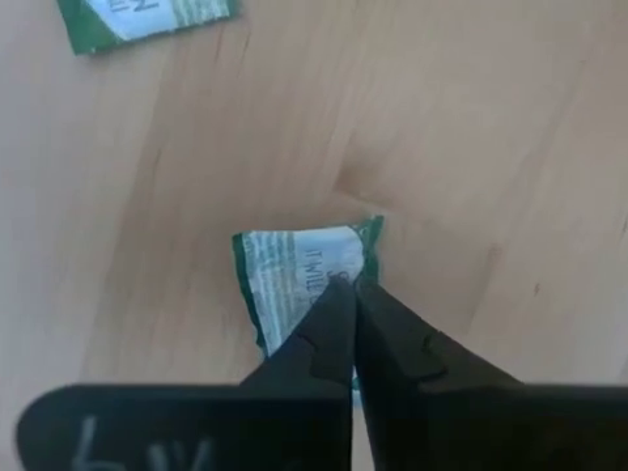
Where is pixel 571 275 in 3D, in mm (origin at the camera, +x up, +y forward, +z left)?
(-10, 105, -63)

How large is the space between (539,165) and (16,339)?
0.13 meters

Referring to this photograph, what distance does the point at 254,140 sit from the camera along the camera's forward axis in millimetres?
92

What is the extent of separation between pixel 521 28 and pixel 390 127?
0.04 metres

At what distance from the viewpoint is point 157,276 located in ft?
0.32

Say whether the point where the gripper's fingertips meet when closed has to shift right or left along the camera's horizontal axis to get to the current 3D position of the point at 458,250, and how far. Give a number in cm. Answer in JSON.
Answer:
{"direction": "right", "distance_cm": 2.7}

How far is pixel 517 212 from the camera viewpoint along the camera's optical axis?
0.331 feet

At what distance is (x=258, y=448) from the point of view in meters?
0.03

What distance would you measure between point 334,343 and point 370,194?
3.9cm

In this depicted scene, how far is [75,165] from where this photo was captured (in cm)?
9.0

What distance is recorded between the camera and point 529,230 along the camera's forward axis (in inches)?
4.02

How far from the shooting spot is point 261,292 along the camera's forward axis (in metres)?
0.10

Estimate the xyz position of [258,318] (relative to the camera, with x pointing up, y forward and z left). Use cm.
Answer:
(-1.9, 9.6, 1.3)

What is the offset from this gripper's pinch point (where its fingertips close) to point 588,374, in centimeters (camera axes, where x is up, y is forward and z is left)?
(-1.8, 0.2, -6.4)

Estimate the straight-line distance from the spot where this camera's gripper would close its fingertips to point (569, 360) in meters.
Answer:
0.06

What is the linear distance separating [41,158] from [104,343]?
0.145 feet

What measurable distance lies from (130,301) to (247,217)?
34 mm

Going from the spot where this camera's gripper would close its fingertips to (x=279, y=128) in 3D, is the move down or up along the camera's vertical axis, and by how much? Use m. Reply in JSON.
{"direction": "up", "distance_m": 0.042}

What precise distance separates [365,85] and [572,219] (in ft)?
0.19

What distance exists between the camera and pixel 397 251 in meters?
0.10

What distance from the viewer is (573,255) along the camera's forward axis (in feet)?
0.34

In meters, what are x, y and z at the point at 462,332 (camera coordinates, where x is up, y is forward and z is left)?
(-0.024, 0.106, -0.037)
